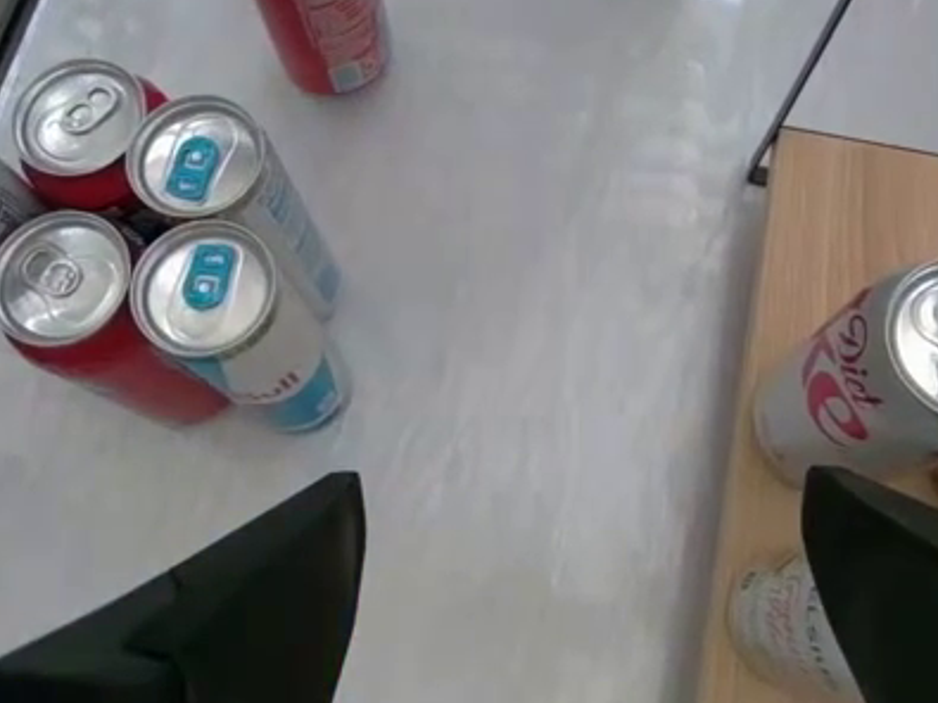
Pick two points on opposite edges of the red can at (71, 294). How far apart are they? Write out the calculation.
Real size ~ 9.6 cm
Endpoints: (27, 223), (146, 415)
Size in pixels = sqrt((146 - 27)**2 + (415 - 223)**2) = 226 px
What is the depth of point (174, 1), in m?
0.466
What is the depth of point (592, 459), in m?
0.391
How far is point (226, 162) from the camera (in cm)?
28.5
